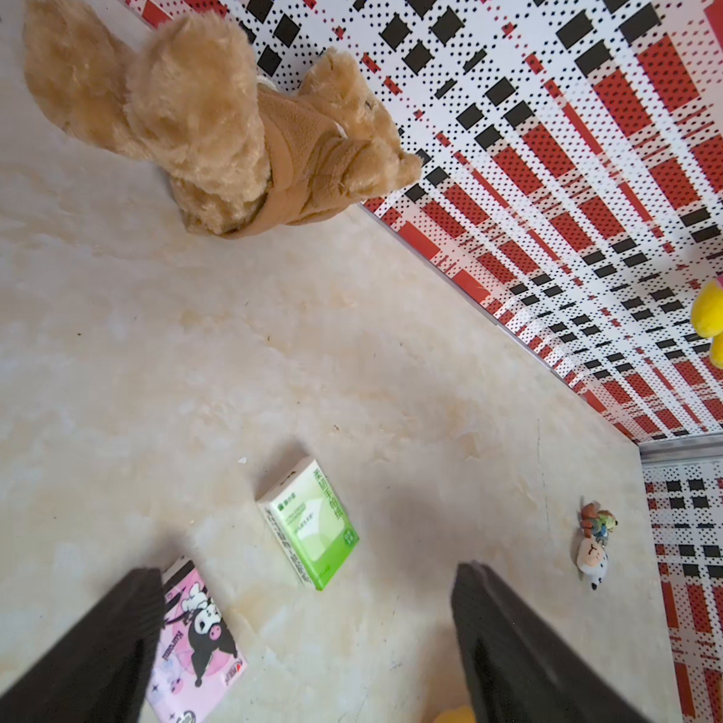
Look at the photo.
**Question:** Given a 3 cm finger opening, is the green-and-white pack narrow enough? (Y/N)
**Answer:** N.

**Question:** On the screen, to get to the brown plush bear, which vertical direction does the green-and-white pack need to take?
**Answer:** Up.

